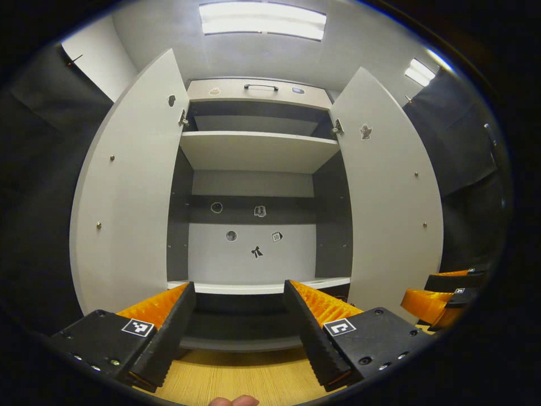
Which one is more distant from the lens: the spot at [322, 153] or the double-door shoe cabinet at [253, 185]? the double-door shoe cabinet at [253, 185]
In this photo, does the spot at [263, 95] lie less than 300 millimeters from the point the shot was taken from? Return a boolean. false
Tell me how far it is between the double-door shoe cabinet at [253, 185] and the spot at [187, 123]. 32.5 centimeters
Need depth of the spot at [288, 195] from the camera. 63.8 centimeters
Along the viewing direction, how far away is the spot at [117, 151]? 16.0 centimeters
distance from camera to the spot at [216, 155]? 50.8 centimeters
